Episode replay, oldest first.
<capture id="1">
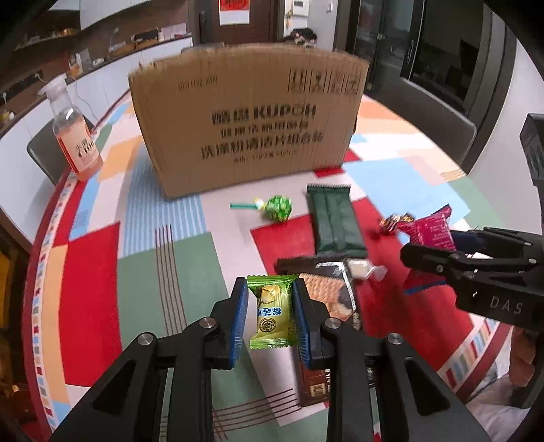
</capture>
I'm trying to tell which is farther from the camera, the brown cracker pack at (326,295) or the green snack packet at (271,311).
the brown cracker pack
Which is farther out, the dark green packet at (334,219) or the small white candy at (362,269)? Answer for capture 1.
the dark green packet
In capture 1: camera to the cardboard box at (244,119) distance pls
approximately 172 millimeters
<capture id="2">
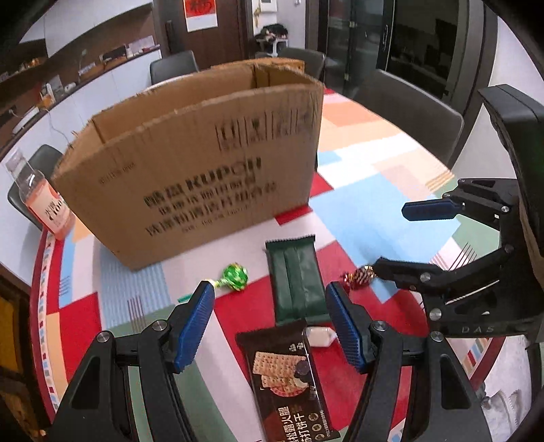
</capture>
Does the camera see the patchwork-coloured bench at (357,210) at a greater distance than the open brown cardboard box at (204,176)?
yes
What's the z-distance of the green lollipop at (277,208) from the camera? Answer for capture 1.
approximately 196 millimeters
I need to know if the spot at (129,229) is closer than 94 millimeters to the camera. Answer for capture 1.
no
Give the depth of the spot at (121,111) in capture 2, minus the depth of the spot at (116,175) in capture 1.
-84 millimeters
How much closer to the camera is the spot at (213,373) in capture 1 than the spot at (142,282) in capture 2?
76 millimeters
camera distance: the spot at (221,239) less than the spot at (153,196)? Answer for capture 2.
no
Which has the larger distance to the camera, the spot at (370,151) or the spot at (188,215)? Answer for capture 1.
the spot at (370,151)
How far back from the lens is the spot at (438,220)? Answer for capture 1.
approximately 127 millimeters
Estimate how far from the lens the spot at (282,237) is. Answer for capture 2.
approximately 233 millimeters
